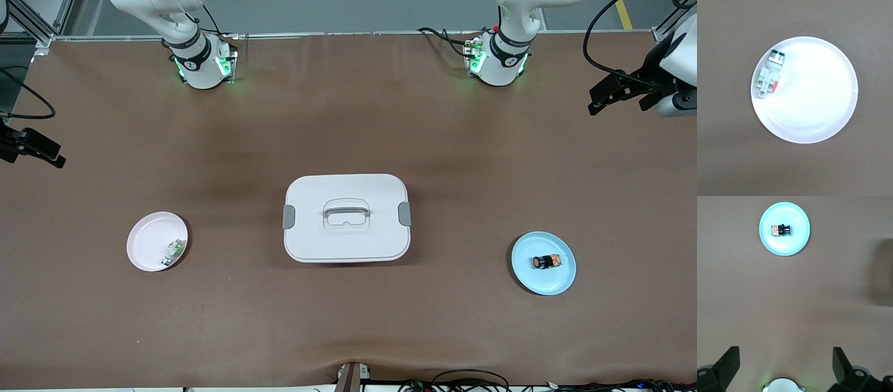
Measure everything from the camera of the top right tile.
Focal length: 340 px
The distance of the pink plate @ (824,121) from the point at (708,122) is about 8 inches.
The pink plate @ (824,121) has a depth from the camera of 23 inches.
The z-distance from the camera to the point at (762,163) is 24 inches.
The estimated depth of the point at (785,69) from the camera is 23 inches.
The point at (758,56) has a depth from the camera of 24 inches.
